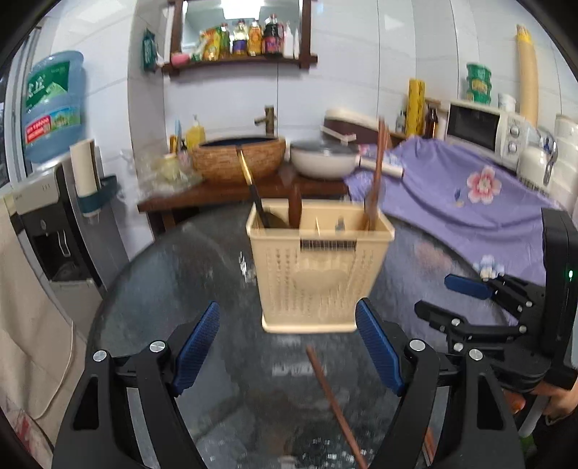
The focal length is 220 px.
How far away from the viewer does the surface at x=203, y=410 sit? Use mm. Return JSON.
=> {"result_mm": 182}
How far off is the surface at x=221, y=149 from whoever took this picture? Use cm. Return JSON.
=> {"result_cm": 67.4}
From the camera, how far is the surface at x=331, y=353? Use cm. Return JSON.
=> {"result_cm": 25.5}
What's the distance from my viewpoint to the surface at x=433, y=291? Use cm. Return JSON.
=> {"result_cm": 33.8}
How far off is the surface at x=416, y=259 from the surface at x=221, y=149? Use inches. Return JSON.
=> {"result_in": 25.9}
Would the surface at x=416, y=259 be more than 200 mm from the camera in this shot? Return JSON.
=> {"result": true}
